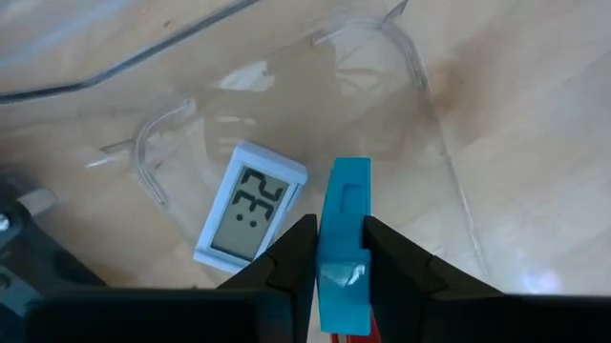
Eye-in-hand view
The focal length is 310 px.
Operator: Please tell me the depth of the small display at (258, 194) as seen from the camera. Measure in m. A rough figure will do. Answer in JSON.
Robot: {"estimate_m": 0.14}
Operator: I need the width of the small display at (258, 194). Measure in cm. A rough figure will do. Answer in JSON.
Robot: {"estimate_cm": 2}
